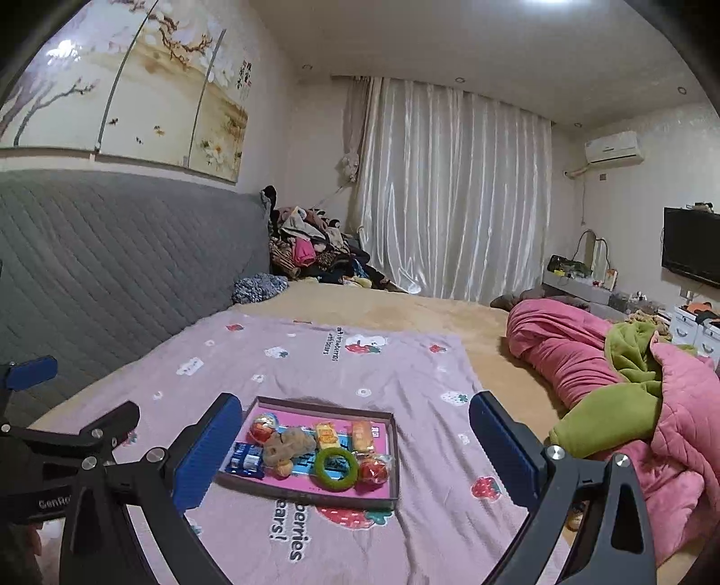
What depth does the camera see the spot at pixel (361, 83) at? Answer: 87.8 inches
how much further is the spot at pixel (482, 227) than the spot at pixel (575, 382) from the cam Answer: 78.3 inches
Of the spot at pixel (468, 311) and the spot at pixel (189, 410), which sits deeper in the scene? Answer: the spot at pixel (468, 311)
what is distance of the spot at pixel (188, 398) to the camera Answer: 21.3 inches
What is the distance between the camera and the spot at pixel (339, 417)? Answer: 22.3 inches
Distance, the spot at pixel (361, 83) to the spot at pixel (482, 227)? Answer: 81.0 inches
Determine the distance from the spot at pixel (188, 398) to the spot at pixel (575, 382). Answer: 38.8 inches
